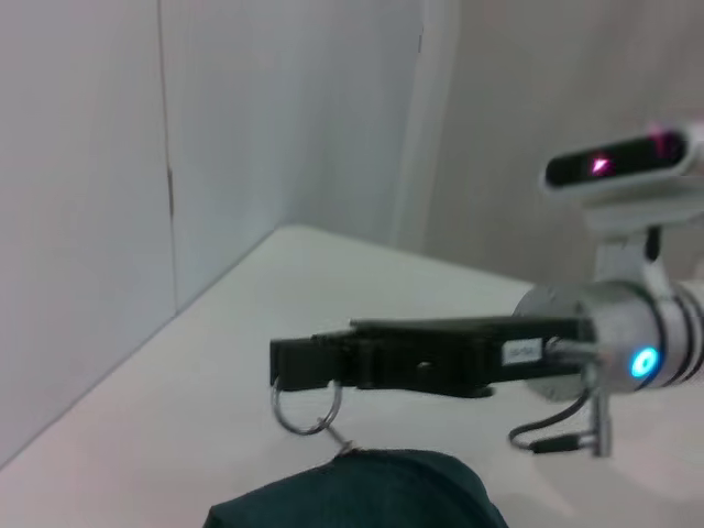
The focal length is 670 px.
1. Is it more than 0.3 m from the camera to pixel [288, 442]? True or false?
True
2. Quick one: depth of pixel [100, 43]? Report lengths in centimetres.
Approximately 42 cm
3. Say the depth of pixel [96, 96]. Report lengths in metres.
Approximately 0.43 m
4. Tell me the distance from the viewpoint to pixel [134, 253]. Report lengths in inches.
Approximately 21 in
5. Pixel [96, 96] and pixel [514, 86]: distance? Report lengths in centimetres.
Approximately 92 cm
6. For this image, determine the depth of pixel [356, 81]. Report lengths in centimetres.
Approximately 83 cm
